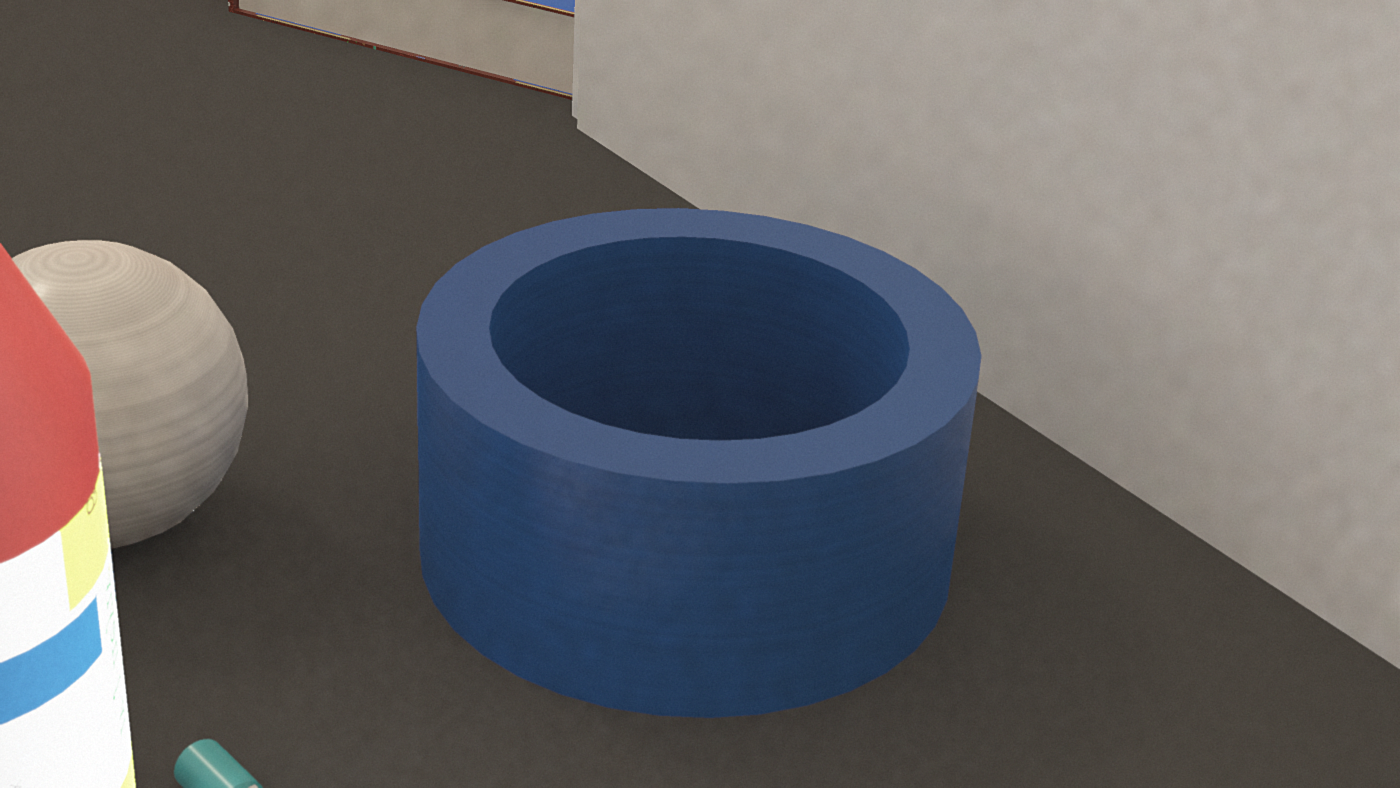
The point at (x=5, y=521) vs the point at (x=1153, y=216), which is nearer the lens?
point at (x=5, y=521)
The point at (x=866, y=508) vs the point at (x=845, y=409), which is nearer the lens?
point at (x=866, y=508)
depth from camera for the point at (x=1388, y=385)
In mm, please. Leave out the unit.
367
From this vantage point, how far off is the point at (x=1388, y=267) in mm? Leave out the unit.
360
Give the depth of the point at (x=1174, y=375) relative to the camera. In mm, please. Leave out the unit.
410
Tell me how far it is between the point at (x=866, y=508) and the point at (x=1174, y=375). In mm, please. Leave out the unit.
94
